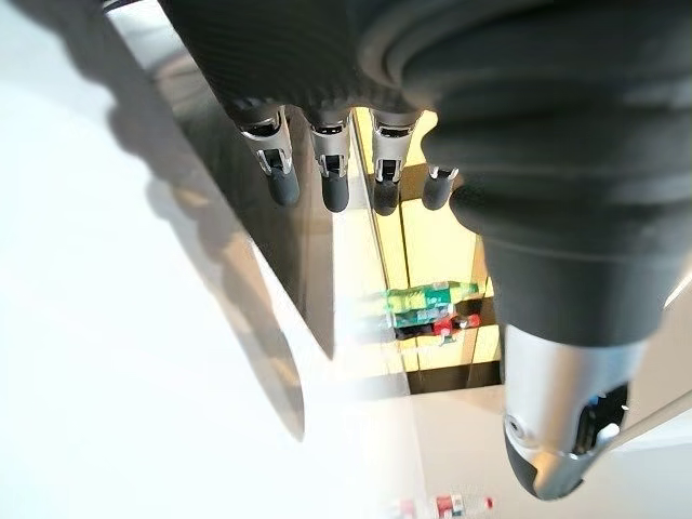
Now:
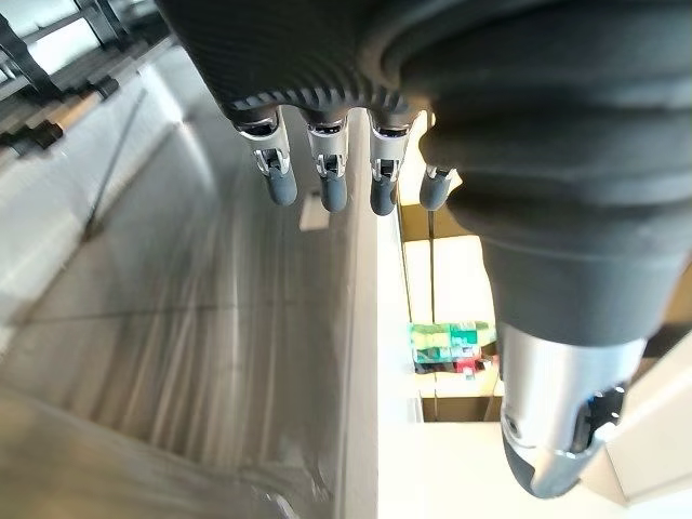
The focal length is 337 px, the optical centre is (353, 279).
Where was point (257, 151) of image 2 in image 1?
on the gripper
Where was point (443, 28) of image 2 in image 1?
on the gripper
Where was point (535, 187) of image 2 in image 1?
on the gripper
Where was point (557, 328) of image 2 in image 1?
on the gripper
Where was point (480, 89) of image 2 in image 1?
on the gripper
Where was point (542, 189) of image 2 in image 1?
on the gripper
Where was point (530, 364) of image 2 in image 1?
on the gripper
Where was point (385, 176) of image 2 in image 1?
on the gripper
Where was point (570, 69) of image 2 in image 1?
on the gripper
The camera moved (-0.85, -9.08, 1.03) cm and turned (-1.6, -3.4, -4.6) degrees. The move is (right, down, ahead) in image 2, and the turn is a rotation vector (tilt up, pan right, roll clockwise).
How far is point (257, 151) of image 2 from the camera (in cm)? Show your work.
Match in image 1: it moves with the camera, so can't triangulate
Depth by eye ≈ 13.1 cm
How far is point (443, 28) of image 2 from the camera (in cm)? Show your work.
Match in image 1: it moves with the camera, so can't triangulate
Depth by eye ≈ 5.1 cm
